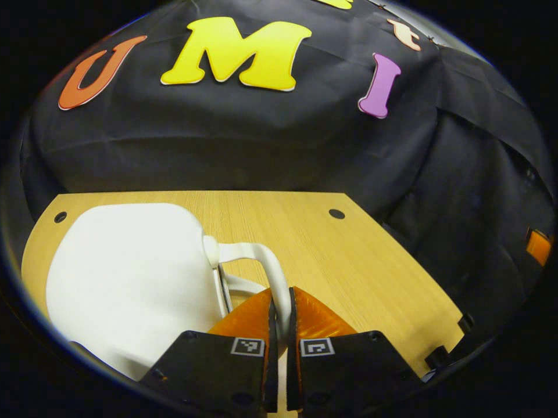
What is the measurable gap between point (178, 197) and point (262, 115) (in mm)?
331

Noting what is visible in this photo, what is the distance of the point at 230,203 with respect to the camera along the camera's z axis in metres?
0.488

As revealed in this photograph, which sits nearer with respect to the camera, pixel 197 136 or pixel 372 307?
pixel 372 307

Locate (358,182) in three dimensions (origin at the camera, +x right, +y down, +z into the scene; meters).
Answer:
(0.310, -0.121, 0.663)

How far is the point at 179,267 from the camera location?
114 mm

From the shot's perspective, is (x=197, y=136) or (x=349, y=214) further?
(x=349, y=214)

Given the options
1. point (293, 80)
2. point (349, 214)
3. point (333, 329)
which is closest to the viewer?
point (333, 329)

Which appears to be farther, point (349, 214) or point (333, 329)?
point (349, 214)

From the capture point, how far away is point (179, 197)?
0.448 meters

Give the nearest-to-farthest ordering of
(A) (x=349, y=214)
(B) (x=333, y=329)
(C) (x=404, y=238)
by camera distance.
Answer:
(B) (x=333, y=329)
(A) (x=349, y=214)
(C) (x=404, y=238)

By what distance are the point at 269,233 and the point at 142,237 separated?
32.2 cm

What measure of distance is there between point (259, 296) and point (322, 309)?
0.049 meters

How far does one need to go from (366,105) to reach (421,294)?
0.659 metres

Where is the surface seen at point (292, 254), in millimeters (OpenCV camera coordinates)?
(27, 110, 379)

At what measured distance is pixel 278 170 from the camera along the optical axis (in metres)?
0.538

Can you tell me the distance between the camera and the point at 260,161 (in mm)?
501

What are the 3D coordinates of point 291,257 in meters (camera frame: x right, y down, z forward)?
(0.025, 0.115, 0.371)

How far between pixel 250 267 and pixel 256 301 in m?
0.217

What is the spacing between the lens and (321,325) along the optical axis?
0.276 ft

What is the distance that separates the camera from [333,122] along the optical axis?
1.587 ft

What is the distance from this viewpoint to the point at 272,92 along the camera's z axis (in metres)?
0.380

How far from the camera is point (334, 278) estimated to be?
339 mm

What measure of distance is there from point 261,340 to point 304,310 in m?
0.047
